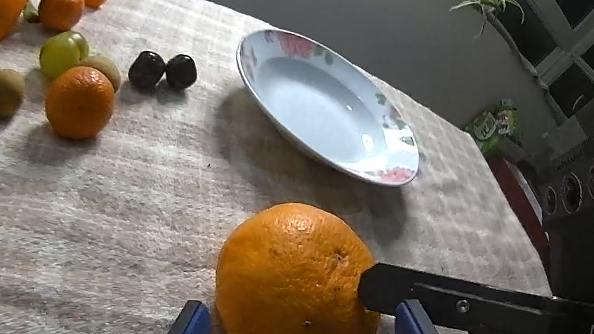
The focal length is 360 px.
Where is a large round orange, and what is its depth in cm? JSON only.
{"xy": [290, 308], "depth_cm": 12.1}
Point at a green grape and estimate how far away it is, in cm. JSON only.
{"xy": [63, 50], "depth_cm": 16.1}
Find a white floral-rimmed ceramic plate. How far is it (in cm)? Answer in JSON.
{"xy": [319, 100], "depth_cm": 31.7}
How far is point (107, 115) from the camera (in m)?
0.16
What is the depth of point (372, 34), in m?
0.70
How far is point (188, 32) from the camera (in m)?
0.28
